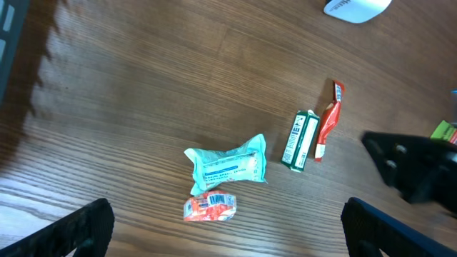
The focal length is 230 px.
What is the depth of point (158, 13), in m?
0.325
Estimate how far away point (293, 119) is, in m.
0.403
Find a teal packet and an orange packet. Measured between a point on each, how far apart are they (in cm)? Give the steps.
Teal packet: pixel (237, 164), depth ~ 33.6 cm
Orange packet: pixel (211, 207), depth ~ 33.0 cm
Difference across the image ~ 7.1 cm
Depth difference = 33.6 - 33.0 = 0.6 cm
Straight-line distance = sqrt(difference across the image**2 + depth difference**2) = sqrt(7.1**2 + 0.6**2) = 7.1 cm
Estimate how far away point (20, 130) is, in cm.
29.6
